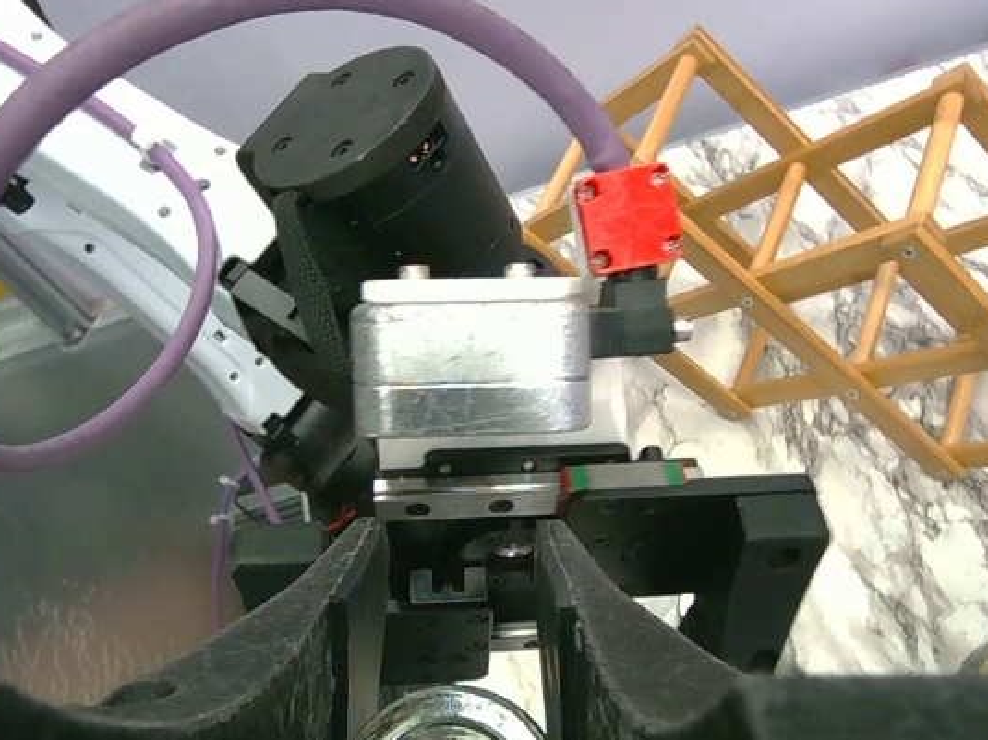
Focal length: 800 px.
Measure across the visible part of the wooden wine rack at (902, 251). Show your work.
Physical span ≈ 25.2 cm
Edge pixels: (913, 457), (967, 66)
Span in the image = √((967 - 913)² + (457 - 66)²) = 395 px
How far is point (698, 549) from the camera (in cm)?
19.9
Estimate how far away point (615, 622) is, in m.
0.093
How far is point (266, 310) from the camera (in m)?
0.280
